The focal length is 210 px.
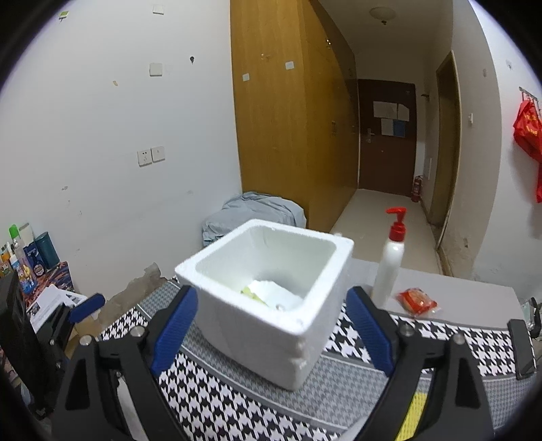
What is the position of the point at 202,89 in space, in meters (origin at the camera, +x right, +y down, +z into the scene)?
(-0.464, -0.958, 1.110)

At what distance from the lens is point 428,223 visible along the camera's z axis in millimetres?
2220

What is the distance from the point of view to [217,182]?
1470 mm

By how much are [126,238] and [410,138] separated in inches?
155.43

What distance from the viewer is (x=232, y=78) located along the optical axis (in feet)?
4.261

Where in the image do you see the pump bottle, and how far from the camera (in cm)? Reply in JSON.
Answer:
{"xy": [390, 268], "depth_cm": 29.3}

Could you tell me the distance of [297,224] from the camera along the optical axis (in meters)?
1.436

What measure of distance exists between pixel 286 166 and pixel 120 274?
4.255 ft

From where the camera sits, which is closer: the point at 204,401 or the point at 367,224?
the point at 204,401

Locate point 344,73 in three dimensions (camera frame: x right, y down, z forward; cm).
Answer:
(89.9, -194.9, 190.9)

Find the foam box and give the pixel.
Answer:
[268,305]

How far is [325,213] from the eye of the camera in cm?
192.6

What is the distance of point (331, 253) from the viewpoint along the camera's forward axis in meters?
0.286

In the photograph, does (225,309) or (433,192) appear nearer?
(225,309)

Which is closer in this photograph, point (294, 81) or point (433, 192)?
point (294, 81)

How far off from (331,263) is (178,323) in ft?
0.623

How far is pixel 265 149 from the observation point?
146.1cm

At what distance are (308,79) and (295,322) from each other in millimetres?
1481

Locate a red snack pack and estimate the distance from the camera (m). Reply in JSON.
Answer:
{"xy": [417, 301], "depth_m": 0.314}

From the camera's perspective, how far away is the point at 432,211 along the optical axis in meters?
2.126
